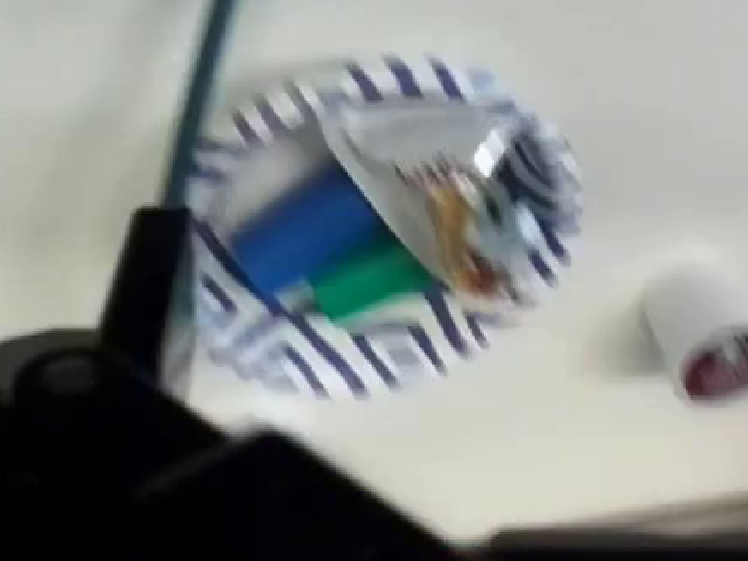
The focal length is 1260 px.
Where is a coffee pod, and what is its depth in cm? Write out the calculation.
Location: (705, 331)
Edge pixels: (679, 265), (744, 395)
Span in the image = sqrt((744 - 679)**2 + (395 - 265)**2) = 145 px
Real span ~ 5.8 cm
Depth = focal length * real span / span in the image = 1260 * 5.8 / 145 = 50.4 cm
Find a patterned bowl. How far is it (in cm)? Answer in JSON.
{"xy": [383, 350], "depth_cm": 48.0}
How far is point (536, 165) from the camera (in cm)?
43.0
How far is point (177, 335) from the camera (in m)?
0.137
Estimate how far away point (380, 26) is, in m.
0.428
